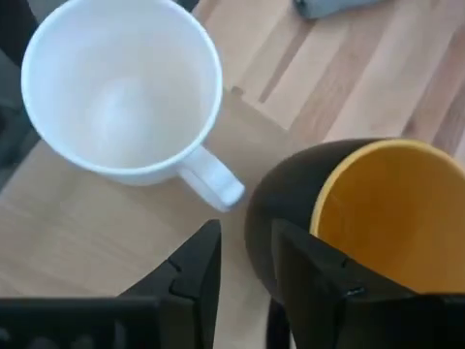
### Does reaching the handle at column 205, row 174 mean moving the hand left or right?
Left

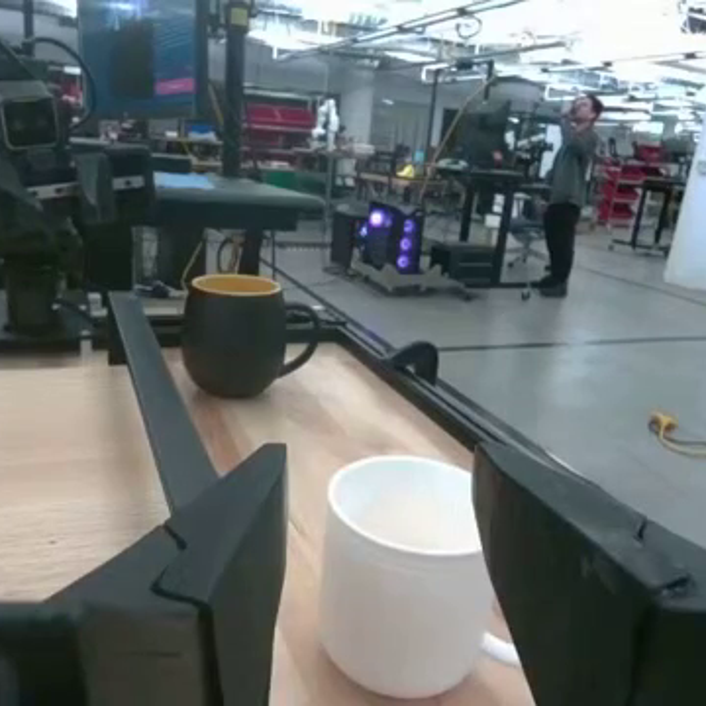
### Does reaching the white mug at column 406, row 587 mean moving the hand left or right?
Right

